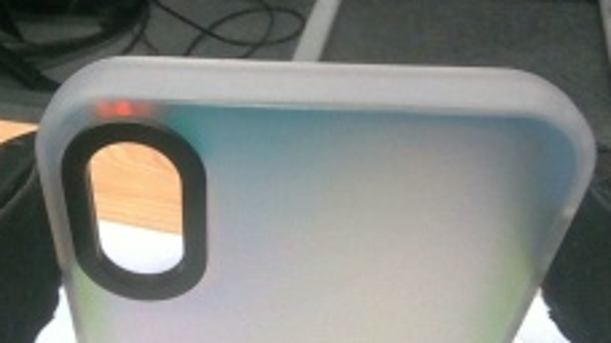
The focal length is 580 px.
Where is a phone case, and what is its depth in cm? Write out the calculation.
Position in the image: (312, 263)
Opposite edges: (57, 254), (553, 254)
Size in the image = 553 - 57 = 496 px
Physical size ≈ 6.6 cm
Distance from the camera = focal length · physical size / size in the image = 580 · 6.6 / 496 = 7.7 cm
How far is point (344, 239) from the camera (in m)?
0.07
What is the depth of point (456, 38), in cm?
153.9
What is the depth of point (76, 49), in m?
1.65
